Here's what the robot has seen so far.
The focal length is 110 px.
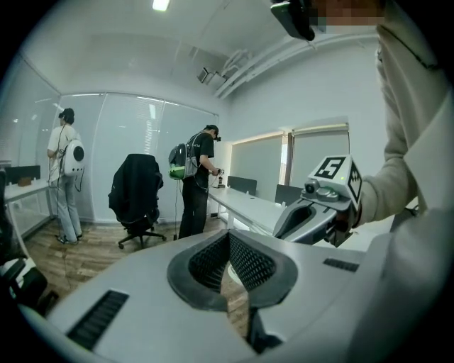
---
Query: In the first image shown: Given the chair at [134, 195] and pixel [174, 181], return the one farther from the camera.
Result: Pixel [174, 181].
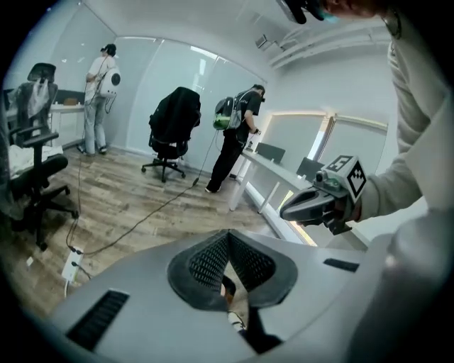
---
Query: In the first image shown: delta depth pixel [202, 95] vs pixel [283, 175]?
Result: Around 0.57 m.
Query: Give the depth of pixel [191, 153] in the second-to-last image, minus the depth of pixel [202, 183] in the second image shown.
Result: -0.64 m.
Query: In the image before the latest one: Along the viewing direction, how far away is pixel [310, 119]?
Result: Around 0.99 m.
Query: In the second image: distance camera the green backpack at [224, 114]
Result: Around 1.17 m.
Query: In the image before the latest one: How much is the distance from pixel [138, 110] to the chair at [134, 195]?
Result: Around 1.73 m.
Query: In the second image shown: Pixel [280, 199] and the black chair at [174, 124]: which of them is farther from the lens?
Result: Pixel [280, 199].
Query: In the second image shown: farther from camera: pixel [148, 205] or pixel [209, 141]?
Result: Pixel [209, 141].
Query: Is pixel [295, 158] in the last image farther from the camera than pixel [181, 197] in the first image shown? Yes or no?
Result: No.
